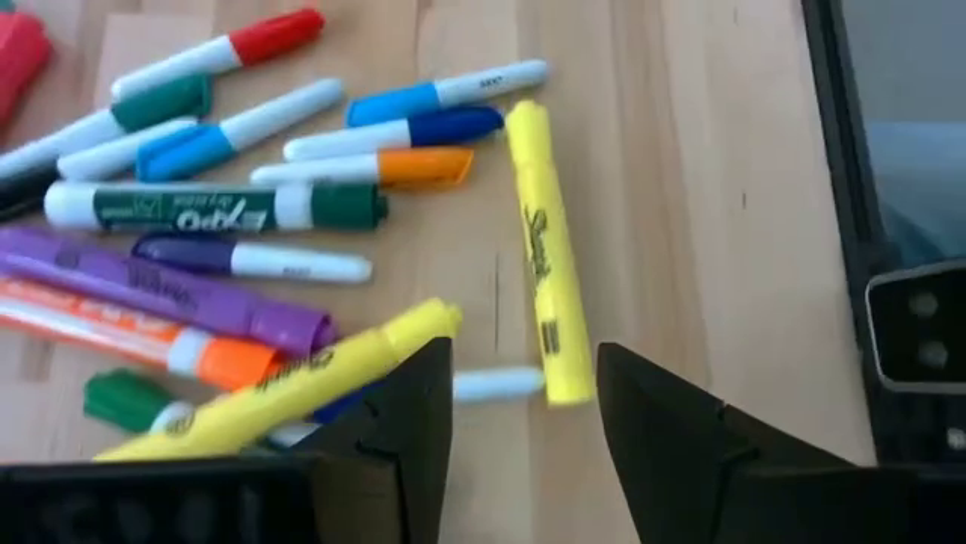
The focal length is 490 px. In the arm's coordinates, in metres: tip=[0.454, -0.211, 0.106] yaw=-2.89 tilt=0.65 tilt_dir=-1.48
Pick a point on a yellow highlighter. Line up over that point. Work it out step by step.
Yellow highlighter: at (539, 259)
Going straight down, the gripper lands at: (491, 386)
Gap right in the picture ≈ 0.017 m
Gap up in the picture ≈ 0.046 m
Picture right, in the arm's axes = (cos(yaw), sin(yaw)) = (cos(-2.89), sin(-2.89)) = (-0.969, -0.249)
Picture up, in the arm's axes = (-sin(yaw), cos(yaw)) = (0.249, -0.969)
Move = gap right × picture right + gap up × picture up = 0.017 × (-0.969, -0.249) + 0.046 × (0.249, -0.969) = (-0.005, -0.049) m
New position = tip + move = (0.454, -0.211) + (-0.005, -0.049) = (0.449, -0.260) m
Distance to move = √((-0.005)² + (-0.049)²) = 0.049 m
Lined up before moving (within 0.02 m)? 0.049 ≥ 0.02, so no
